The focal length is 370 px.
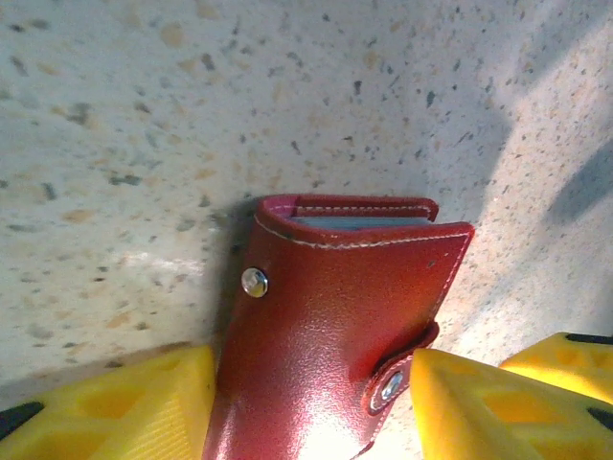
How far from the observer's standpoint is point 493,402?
0.070m

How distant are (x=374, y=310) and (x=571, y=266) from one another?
0.249 metres

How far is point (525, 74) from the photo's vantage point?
12.5cm

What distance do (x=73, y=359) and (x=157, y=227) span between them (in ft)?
0.111

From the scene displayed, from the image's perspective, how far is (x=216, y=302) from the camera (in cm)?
9.3

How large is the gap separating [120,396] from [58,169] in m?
0.043

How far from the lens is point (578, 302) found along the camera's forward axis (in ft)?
1.116

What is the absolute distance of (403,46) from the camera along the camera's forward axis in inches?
3.54

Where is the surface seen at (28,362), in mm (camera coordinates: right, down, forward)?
(-55, 26, 73)

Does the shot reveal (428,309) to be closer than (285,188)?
No

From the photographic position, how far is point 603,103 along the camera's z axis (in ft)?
0.563

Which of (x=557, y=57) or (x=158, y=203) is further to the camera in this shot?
(x=557, y=57)

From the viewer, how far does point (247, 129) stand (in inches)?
3.02

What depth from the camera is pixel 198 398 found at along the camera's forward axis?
0.261ft

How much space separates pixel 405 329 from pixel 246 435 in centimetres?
5.4

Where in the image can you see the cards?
(359, 221)

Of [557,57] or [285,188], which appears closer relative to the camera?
[285,188]

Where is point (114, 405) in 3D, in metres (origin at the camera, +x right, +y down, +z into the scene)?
(-0.037, 0.034, 0.071)
